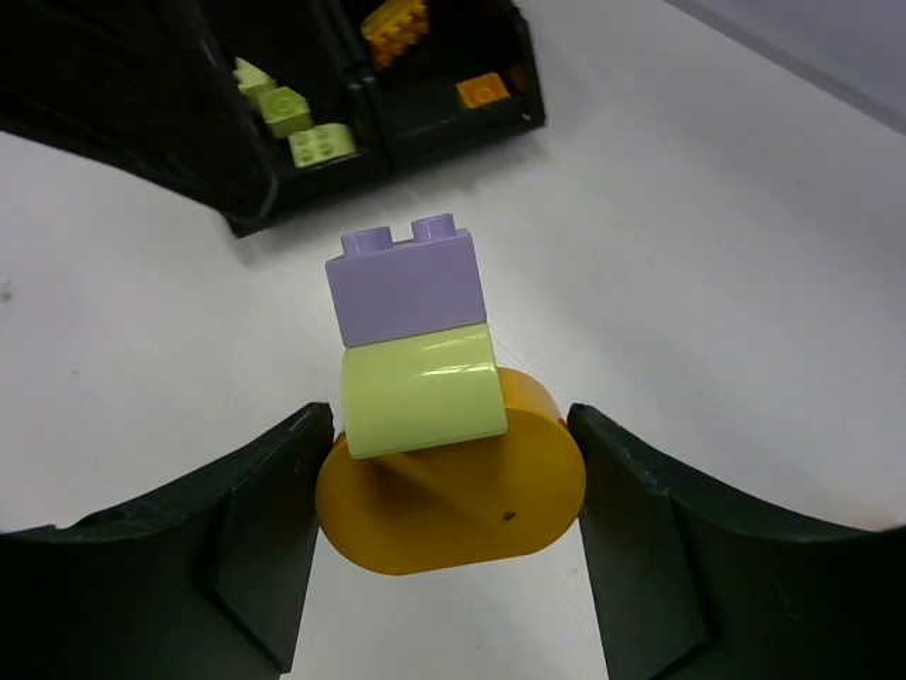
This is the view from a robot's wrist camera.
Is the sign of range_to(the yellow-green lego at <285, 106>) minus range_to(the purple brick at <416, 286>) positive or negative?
positive
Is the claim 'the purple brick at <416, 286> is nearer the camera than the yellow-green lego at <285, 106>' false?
no
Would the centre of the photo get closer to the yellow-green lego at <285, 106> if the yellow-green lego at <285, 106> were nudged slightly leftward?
no
